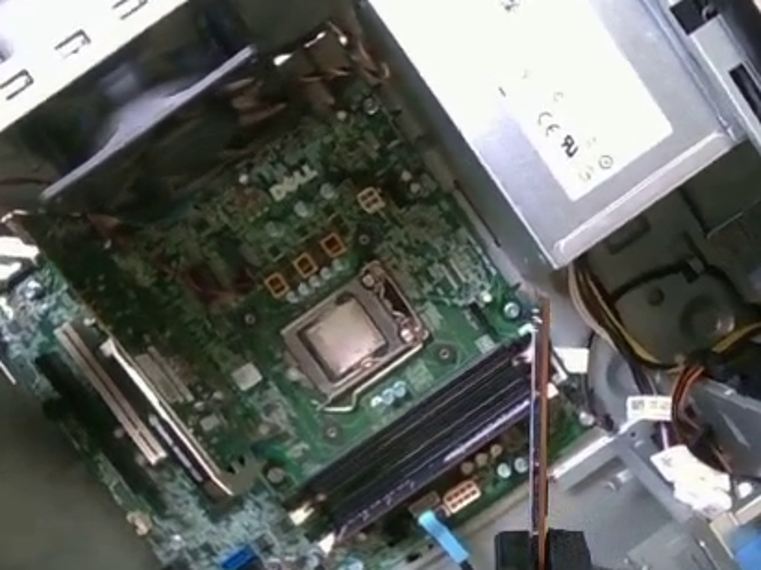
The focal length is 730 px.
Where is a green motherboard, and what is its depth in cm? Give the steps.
Position in the image: (321, 291)
Edges: (93, 471), (467, 224)
Apparent span = sqrt((467 - 93)^2 + (471 - 224)^2) = 448 px
True span ≈ 24.4 cm
Distance from the camera = focal length * true span / apparent span = 730 * 24.4 / 448 = 39.8 cm
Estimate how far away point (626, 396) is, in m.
0.415
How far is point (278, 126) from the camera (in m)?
0.332
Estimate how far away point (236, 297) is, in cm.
39.3
